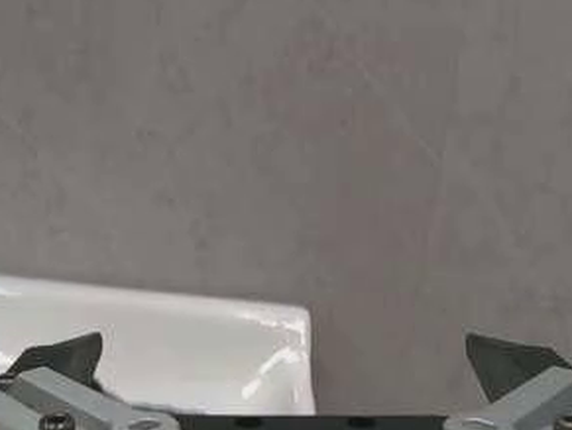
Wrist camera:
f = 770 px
**Determine whether pixel x=458, y=395 or pixel x=429, y=10 is closer to the camera. Tell me briefly.**
Pixel x=429, y=10, by the look of it.

**What's the depth of pixel x=130, y=330 in this frame (centimeters)? Tell me briefly.**
About 52.4 cm.

**Distance, pixel x=458, y=395 to pixel x=519, y=260 (centimeters)? Tell me briefly.**
Around 11.5 cm, point to point.

**How far is pixel x=10, y=234 from where the picture was taken (centimeters)? Tell me briefly.**
The depth is 53.0 cm.

**Between pixel x=10, y=234 and pixel x=559, y=273, how far is it (centimeters)? Tell me briefly.**
Close to 39.6 cm.

**I want to know how far pixel x=559, y=273 is from the camera. Answer in centimeters. Tell me briefly.**
The depth is 57.5 cm.

**I'd like the distance from the camera to pixel x=519, y=260. Answer in centimeters. Tell me briefly.**
Estimated at 56.9 cm.

**Depth of pixel x=366, y=114 from the viewer (centimeters)? Tell me briefly.**
Estimated at 52.8 cm.

